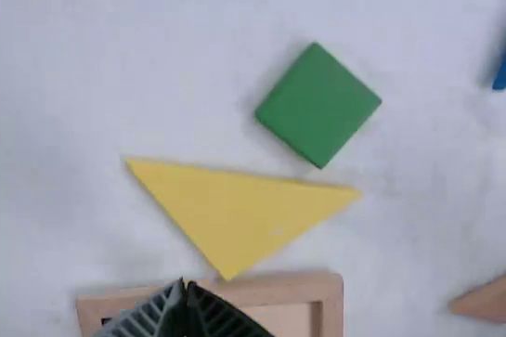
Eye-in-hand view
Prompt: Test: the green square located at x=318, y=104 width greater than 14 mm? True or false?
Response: true

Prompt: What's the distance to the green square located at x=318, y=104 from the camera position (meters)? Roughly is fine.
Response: roughly 0.16 m

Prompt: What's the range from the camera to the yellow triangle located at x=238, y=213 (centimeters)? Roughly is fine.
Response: roughly 17 cm

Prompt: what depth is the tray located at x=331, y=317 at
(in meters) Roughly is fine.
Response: roughly 0.19 m

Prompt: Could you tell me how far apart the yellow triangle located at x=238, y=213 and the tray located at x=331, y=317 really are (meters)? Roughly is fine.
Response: roughly 0.07 m

